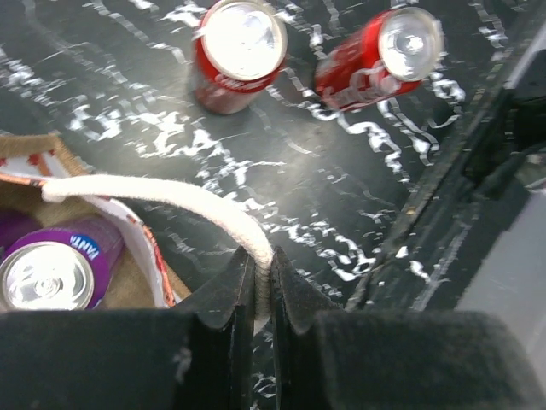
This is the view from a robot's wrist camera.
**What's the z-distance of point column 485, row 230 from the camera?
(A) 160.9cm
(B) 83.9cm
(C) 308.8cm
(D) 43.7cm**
(D) 43.7cm

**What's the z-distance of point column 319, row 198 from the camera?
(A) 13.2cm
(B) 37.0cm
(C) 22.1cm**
(B) 37.0cm

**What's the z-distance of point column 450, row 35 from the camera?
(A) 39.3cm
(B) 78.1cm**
(A) 39.3cm

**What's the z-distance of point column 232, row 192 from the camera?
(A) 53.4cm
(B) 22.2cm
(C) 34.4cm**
(C) 34.4cm

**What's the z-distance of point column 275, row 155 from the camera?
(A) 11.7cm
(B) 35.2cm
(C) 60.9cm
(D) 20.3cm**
(B) 35.2cm

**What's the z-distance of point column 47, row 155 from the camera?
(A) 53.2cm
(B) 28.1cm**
(B) 28.1cm

